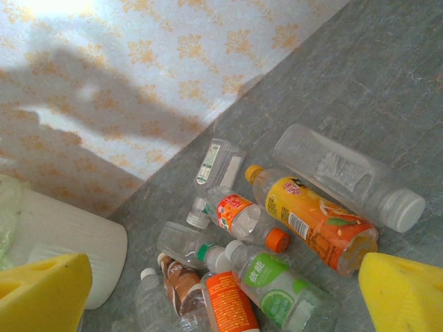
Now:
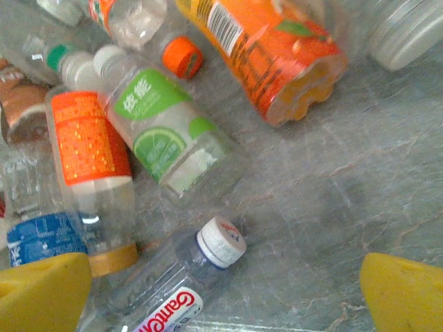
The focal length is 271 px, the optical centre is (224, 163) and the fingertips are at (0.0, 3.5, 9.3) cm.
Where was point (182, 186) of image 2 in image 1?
[297, 328]
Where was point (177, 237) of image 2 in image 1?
out of view
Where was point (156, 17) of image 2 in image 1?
[258, 221]
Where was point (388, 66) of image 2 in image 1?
[397, 230]
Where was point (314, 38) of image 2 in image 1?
[349, 224]
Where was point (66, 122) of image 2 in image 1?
[216, 294]
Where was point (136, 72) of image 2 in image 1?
[253, 257]
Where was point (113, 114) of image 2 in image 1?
[244, 285]
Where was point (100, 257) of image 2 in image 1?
out of view
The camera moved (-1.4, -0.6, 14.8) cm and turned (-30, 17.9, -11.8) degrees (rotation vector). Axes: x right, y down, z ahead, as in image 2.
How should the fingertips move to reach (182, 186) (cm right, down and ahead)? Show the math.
In image 1: (297, 328)
Lens distortion: small, but there's too little parallax to triangulate reliably
Estimated depth ≈ 17.3 cm
Right of the camera = (x - centre x) * depth / focal length = (182 - 224) * 17.3 / 271 = -2.7 cm
Down from the camera = (y - centre y) * depth / focal length = (186 - 163) * 17.3 / 271 = 1.5 cm
From the fingertips = (right, down, depth) - fingertips = (-2.7, 1.5, 17.3) - (0.0, 3.5, 9.3) = (-2.7, -2.0, 8.0) cm
If I closed now, would that point be between the fingertips? no
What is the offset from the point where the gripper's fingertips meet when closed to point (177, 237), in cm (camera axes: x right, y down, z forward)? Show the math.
In image 1: out of view, so can't triangulate
Estimated depth ≈ 19.5 cm
Right of the camera = (x - centre x) * depth / focal length = (177 - 224) * 19.5 / 271 = -3.4 cm
Down from the camera = (y - centre y) * depth / focal length = (237 - 163) * 19.5 / 271 = 5.3 cm
From the fingertips = (right, down, depth) - fingertips = (-3.4, 5.3, 19.5) - (0.0, 3.5, 9.3) = (-3.4, 1.8, 10.2) cm
If I closed now, would that point be between the fingertips? no
